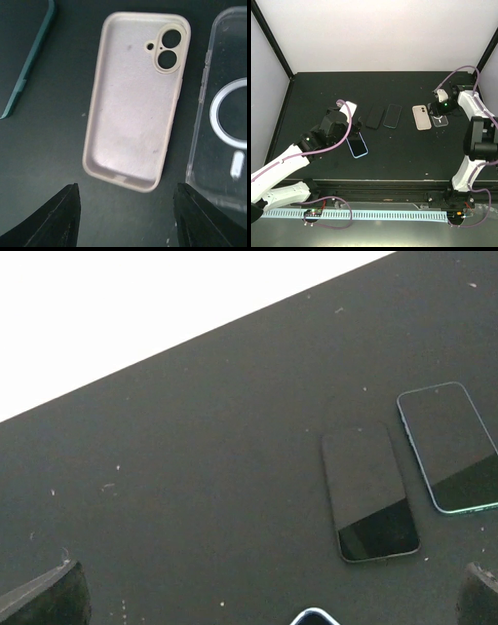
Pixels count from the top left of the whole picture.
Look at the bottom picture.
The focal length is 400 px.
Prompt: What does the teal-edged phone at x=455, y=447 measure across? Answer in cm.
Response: 7.4 centimeters.

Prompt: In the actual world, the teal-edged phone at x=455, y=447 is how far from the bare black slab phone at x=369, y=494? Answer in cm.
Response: 9.6 centimeters.

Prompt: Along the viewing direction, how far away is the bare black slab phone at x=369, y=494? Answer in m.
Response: 0.381 meters.

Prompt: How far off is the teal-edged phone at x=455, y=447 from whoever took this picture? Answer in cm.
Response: 38.7 centimeters.

